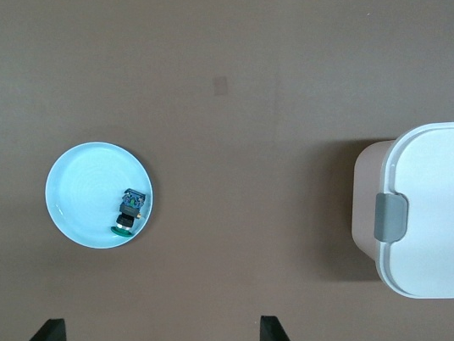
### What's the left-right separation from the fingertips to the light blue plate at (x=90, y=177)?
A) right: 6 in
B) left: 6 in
B) left: 6 in

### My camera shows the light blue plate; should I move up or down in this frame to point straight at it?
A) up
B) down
A) up

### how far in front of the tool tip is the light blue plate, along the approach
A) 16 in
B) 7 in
A) 16 in

